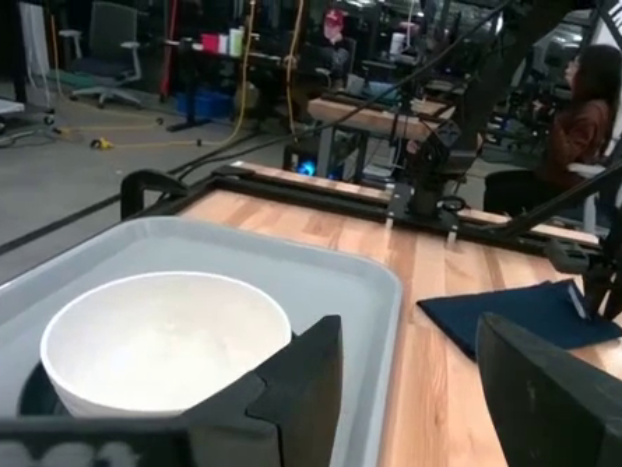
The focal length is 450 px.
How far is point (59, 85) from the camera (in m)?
4.25
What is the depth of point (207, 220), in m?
0.67
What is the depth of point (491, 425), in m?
0.38
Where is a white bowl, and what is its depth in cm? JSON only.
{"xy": [157, 337], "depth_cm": 34.5}
